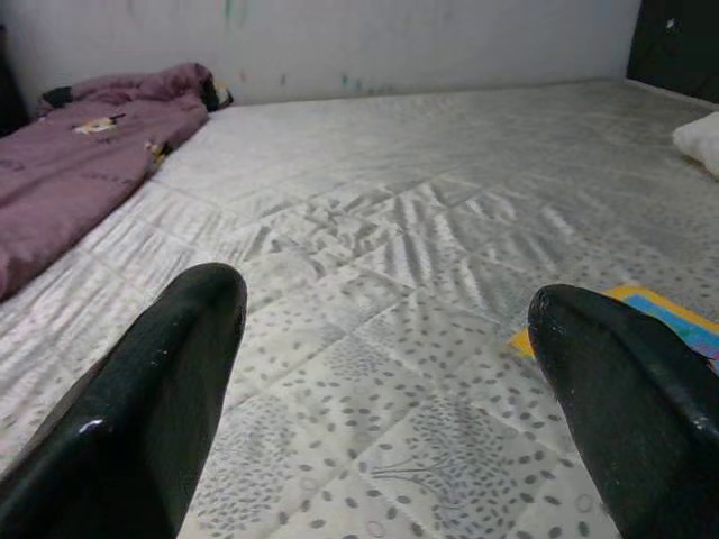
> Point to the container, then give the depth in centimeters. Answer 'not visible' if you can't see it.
not visible
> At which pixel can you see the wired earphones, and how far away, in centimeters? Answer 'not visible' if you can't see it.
not visible
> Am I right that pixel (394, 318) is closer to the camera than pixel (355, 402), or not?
No.
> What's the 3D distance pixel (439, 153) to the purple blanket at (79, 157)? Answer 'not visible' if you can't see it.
Around 69.3 centimetres.
